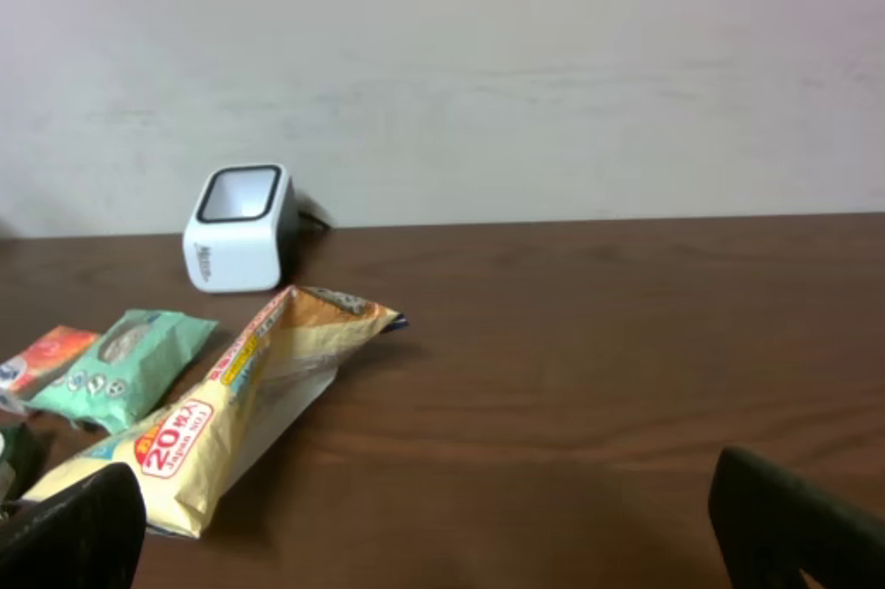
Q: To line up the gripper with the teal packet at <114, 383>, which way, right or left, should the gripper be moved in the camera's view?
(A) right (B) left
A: B
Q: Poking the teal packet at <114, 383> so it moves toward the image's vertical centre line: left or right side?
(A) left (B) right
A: A
